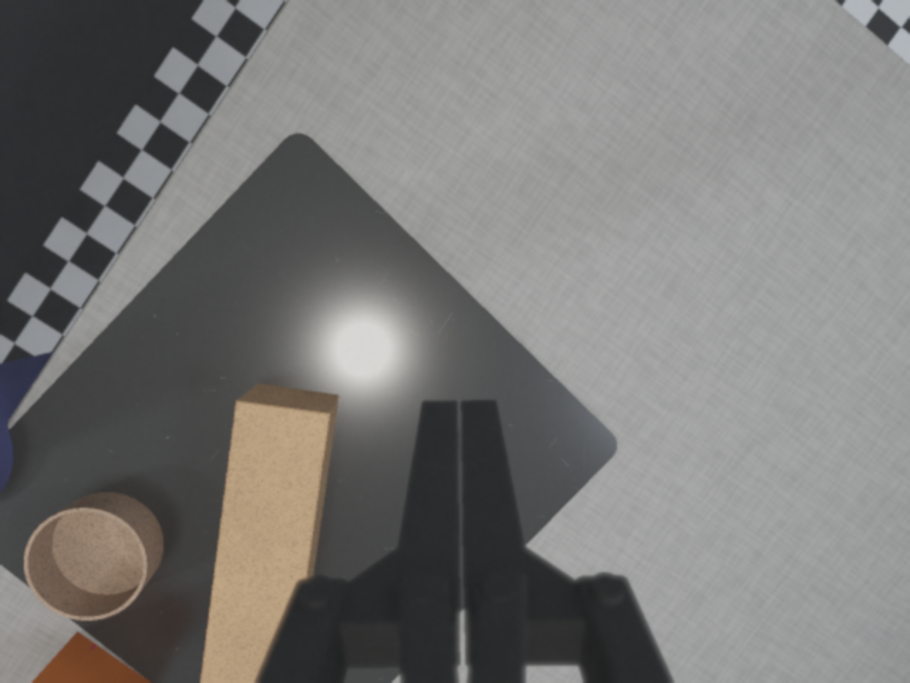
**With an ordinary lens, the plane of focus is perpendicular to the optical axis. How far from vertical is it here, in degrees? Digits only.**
82

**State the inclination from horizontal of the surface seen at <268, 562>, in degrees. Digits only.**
0

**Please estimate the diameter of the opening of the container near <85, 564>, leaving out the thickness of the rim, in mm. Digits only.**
68

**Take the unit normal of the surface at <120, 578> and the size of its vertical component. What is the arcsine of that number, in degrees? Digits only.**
90

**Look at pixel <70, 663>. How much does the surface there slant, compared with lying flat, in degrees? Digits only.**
90

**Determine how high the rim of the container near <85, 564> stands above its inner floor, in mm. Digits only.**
26

